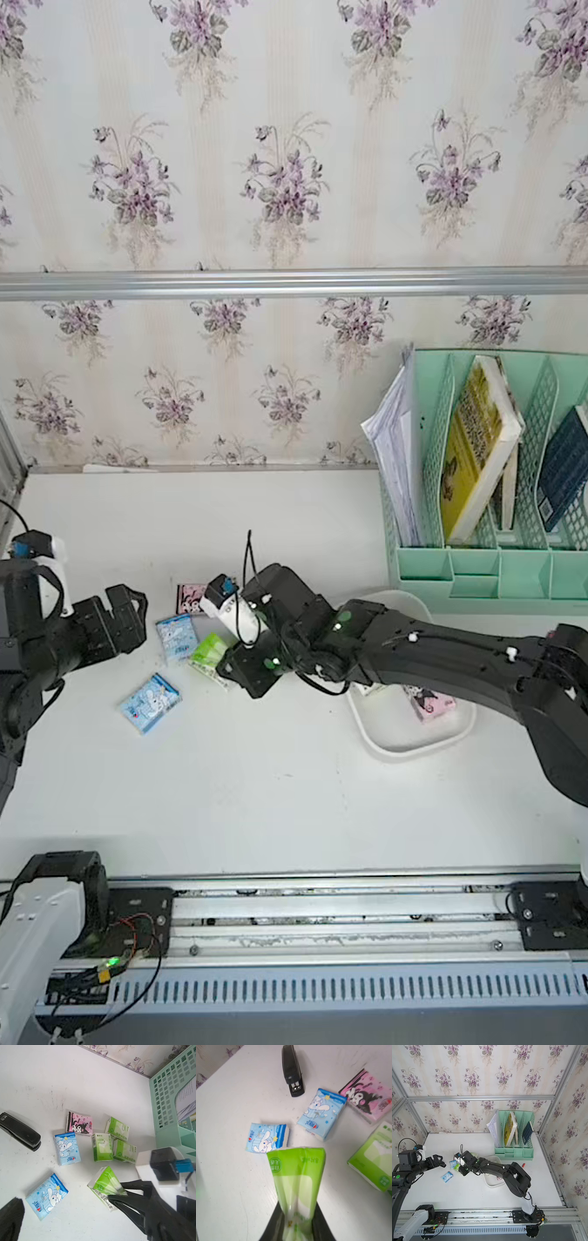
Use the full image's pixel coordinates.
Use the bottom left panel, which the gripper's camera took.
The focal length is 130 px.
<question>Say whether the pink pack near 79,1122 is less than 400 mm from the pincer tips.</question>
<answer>Yes.</answer>
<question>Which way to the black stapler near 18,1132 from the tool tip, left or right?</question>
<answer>Left.</answer>
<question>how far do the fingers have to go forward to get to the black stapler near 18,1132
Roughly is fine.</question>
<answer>19 cm.</answer>
